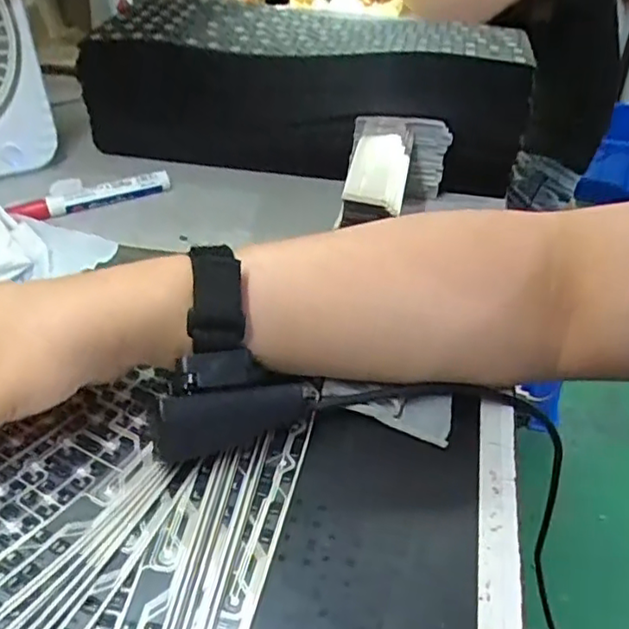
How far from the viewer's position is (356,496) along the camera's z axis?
29.0cm

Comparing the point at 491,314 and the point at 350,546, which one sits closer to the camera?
the point at 350,546

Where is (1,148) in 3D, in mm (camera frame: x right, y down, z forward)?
(-268, -142, 535)

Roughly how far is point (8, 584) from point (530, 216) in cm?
29.6

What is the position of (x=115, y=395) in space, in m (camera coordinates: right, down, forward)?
(-0.106, 0.043, 0.330)

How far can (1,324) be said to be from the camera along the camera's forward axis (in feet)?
0.89

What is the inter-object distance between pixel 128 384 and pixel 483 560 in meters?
0.20

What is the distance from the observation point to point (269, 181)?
55.3 cm

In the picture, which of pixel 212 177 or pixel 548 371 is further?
pixel 212 177

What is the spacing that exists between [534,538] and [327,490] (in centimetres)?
25.6

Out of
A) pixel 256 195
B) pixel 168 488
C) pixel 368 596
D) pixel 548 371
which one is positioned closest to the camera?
pixel 368 596

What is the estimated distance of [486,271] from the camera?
0.31m

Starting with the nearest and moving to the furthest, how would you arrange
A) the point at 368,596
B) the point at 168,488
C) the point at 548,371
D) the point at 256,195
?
1. the point at 368,596
2. the point at 168,488
3. the point at 548,371
4. the point at 256,195

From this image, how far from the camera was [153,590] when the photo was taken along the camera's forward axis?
24.8 cm

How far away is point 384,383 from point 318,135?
29.8 cm

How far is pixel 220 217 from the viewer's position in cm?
49.7

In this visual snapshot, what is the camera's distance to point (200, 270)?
0.945 feet

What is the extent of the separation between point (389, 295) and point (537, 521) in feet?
0.86

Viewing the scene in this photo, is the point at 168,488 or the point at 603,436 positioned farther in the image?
the point at 603,436

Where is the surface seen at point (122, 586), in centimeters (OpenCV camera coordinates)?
(-7.7, 10.9, 25.0)

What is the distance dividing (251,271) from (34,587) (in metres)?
0.16

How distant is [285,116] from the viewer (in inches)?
21.64

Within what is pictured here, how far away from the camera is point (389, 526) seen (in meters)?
0.28
